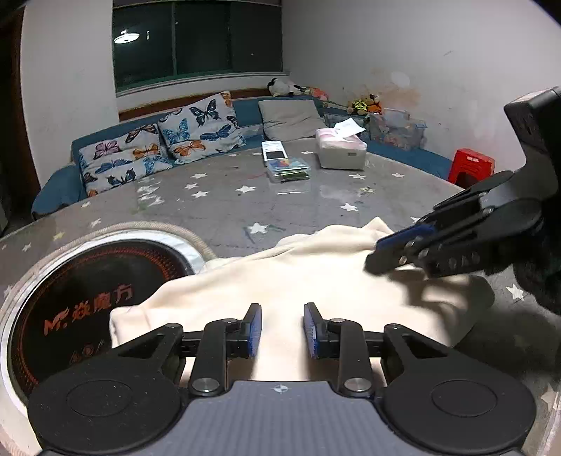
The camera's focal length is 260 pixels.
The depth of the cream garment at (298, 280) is 0.20 m.
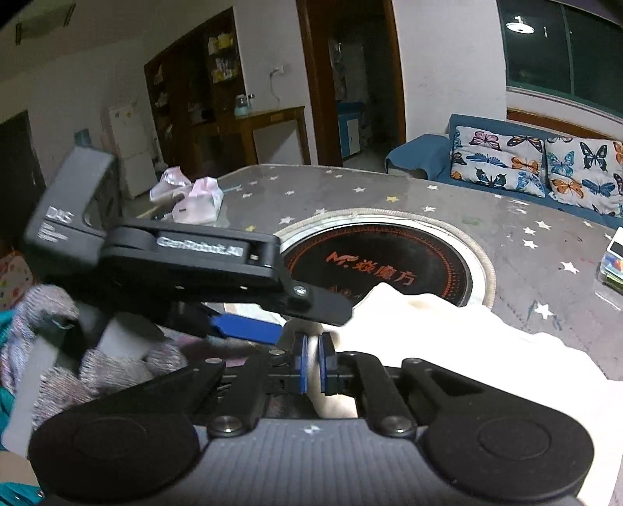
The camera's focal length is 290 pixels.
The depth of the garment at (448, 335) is 0.21 m.
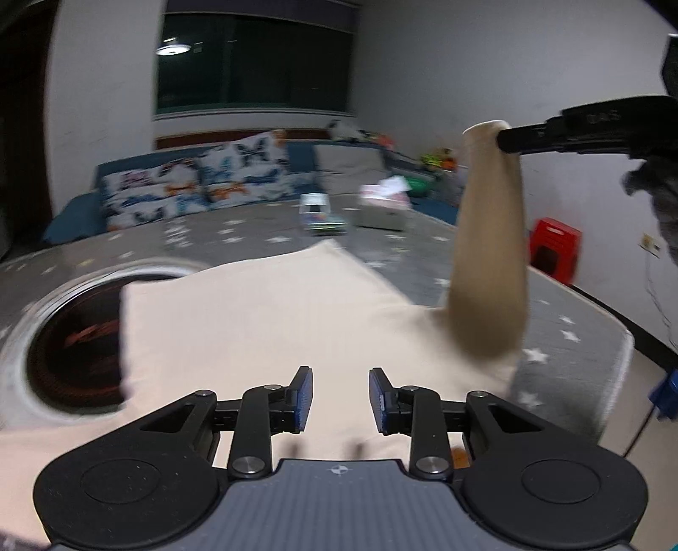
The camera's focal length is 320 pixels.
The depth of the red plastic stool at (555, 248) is 1.47 m.
